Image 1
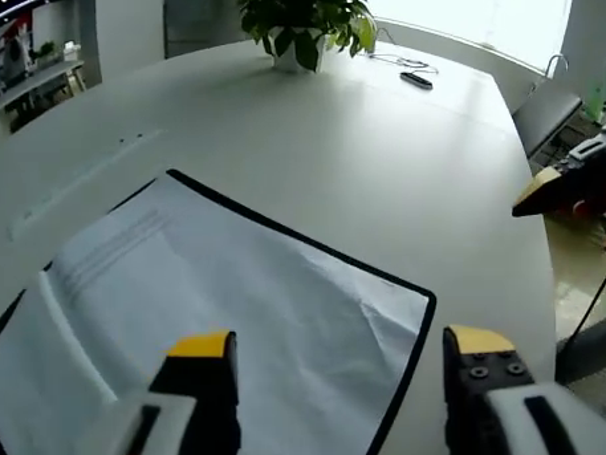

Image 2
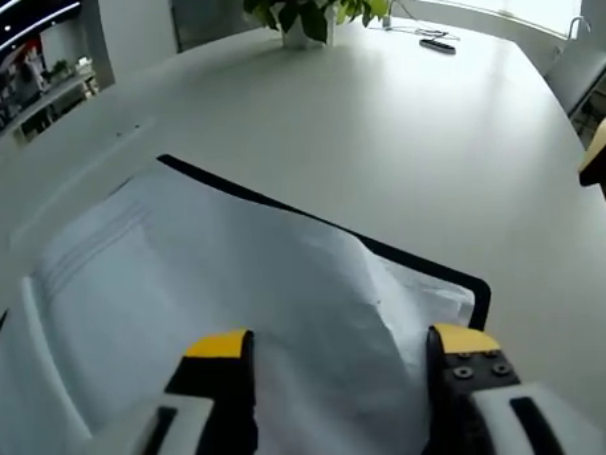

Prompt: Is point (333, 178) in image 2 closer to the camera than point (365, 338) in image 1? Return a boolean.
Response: False

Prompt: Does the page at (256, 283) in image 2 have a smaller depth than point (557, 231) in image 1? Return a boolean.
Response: True

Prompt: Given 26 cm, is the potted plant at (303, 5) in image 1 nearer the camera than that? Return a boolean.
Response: False

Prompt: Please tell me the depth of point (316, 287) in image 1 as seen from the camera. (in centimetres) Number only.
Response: 19.9

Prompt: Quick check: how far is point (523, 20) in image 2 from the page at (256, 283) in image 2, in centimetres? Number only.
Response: 233.9

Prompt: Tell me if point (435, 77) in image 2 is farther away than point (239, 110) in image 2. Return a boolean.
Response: True

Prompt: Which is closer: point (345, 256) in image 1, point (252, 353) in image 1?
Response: point (252, 353) in image 1

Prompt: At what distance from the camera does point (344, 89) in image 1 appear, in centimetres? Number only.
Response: 56.7

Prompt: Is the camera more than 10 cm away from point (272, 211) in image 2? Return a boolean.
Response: True

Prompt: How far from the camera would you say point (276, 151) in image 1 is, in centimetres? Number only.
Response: 35.3

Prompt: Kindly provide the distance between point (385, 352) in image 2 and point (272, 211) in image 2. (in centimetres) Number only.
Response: 11.5

